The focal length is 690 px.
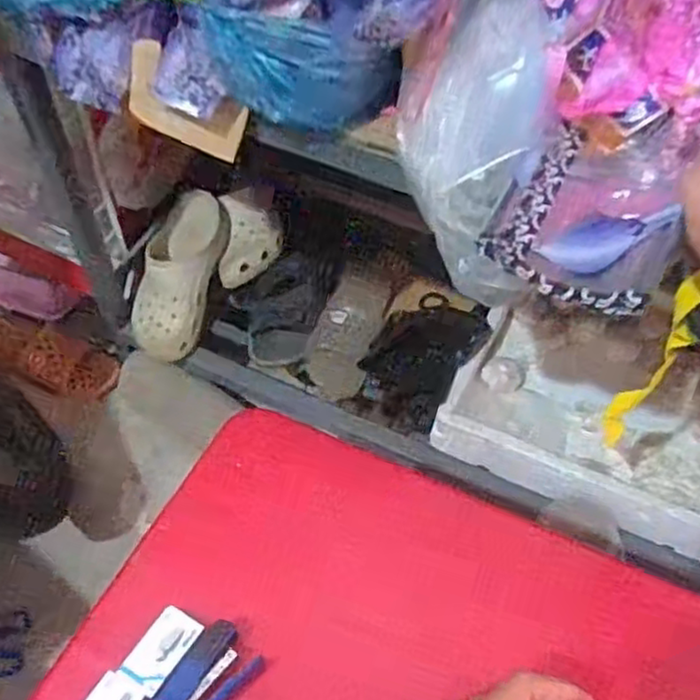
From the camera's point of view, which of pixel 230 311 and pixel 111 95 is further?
pixel 230 311

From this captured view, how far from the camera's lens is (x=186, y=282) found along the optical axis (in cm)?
102.4

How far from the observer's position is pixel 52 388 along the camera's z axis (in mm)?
1087

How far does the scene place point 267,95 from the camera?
0.62m

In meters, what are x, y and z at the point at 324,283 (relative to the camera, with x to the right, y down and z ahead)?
(-0.042, -0.083, 1.080)

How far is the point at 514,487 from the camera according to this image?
892 mm

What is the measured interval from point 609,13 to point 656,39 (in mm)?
39

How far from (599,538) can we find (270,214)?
644 mm

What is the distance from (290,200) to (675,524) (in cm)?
67.7

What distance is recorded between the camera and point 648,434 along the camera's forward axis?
0.93 metres

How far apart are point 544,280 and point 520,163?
101 mm

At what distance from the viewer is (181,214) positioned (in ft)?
3.51

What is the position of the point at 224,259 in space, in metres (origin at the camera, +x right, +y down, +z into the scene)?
(-0.191, -0.119, 1.078)

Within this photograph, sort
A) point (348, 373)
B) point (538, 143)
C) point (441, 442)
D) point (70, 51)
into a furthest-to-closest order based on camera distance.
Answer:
point (348, 373), point (441, 442), point (70, 51), point (538, 143)

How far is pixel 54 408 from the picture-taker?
3.555 ft

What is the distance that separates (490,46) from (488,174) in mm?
102

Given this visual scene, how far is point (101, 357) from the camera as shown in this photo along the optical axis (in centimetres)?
114.5

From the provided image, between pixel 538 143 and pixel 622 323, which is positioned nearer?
pixel 538 143

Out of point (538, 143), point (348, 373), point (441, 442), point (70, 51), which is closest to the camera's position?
point (538, 143)

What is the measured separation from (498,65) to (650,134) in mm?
129

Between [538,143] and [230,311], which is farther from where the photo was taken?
[230,311]

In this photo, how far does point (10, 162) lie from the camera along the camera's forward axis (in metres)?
1.06

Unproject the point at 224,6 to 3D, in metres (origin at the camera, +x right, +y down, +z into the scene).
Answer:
(-0.099, -0.250, 0.603)
